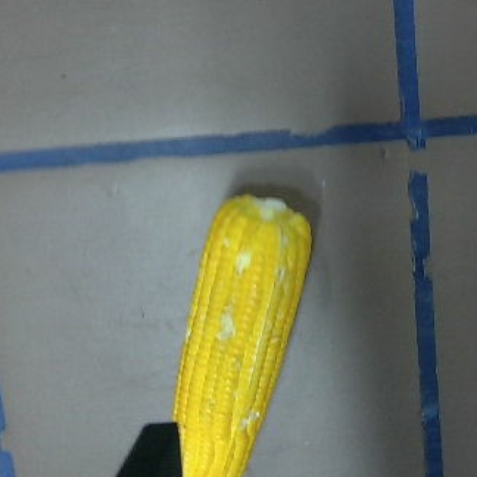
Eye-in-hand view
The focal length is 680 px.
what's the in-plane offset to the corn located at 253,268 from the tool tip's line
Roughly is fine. Just 5 centimetres to the left and 0 centimetres up.
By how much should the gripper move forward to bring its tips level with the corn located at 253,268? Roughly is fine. 16 centimetres ahead.
